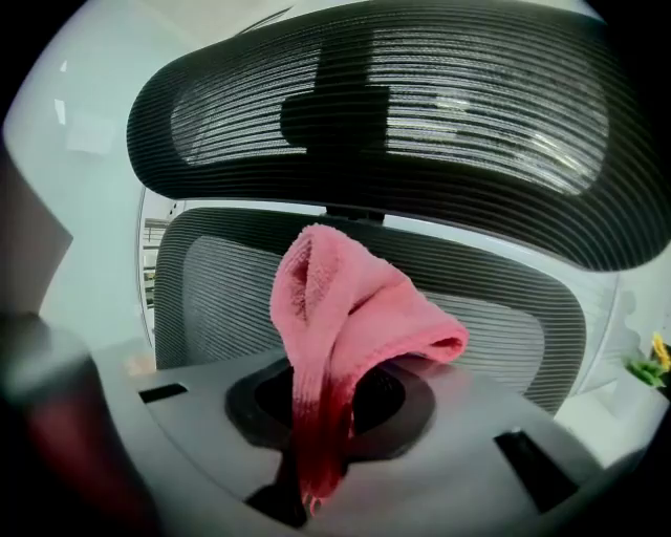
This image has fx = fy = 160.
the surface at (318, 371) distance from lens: 62 millimeters
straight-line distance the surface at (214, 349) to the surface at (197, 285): 82 millimeters
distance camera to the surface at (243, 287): 151 millimeters
